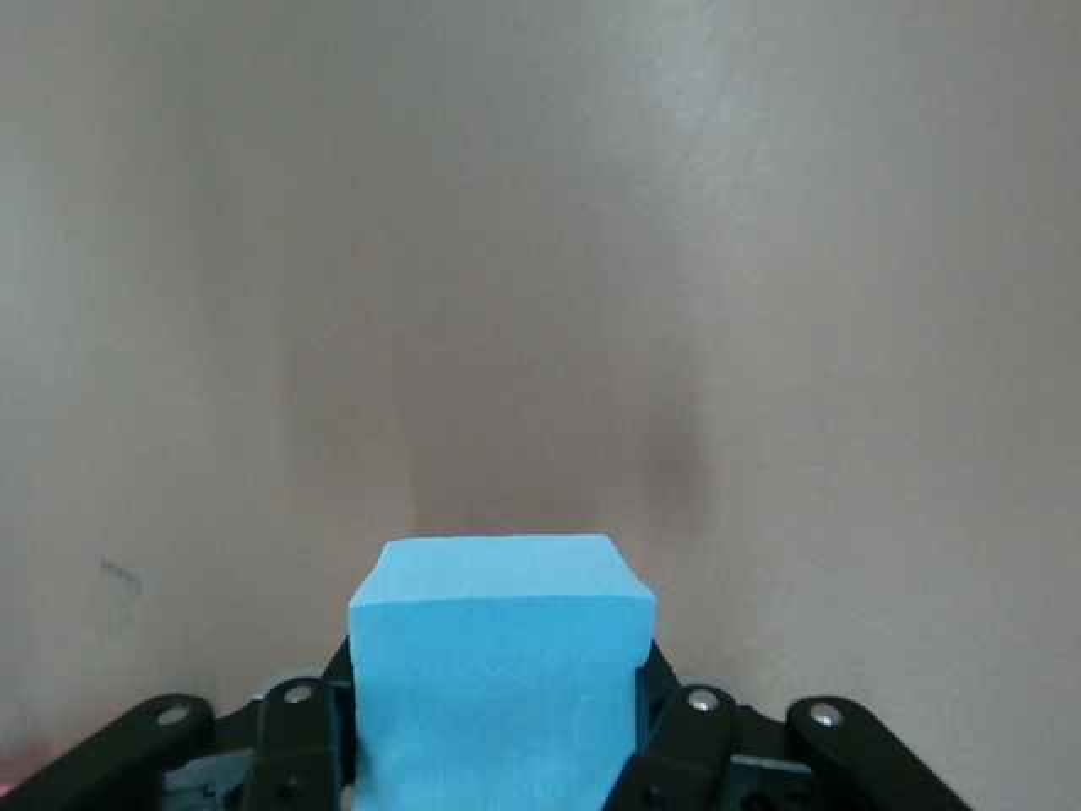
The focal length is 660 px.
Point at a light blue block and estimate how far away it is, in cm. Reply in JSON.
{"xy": [497, 649], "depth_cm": 12.3}
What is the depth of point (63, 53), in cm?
26.8
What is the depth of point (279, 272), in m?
0.248
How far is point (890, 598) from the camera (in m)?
0.208
